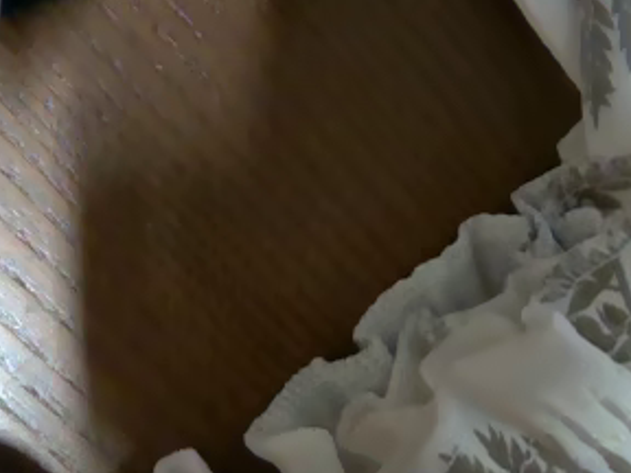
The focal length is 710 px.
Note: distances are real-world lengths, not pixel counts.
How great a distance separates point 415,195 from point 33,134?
0.226ft

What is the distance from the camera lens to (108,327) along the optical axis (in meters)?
0.125

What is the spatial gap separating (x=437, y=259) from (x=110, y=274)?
5.9cm

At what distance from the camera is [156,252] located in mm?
125

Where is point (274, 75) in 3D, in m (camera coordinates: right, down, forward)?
(-0.007, -0.028, 0.126)

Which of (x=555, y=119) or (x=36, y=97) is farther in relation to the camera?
(x=555, y=119)

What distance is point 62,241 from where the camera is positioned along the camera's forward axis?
121mm

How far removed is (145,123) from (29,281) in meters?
0.033

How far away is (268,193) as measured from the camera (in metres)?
0.129

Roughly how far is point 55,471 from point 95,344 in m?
0.025

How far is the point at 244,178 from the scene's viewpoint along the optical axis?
5.02 inches

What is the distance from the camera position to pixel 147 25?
11.9 centimetres

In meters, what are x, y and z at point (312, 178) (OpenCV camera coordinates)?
(-0.001, -0.010, 0.131)

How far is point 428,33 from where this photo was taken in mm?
132

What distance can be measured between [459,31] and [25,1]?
7.5cm

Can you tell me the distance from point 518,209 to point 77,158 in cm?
8.2

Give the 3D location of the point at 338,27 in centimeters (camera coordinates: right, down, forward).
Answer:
(0.4, -3.7, 12.8)

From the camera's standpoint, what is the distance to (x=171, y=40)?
12.1 centimetres

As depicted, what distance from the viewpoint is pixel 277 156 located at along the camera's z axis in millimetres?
128
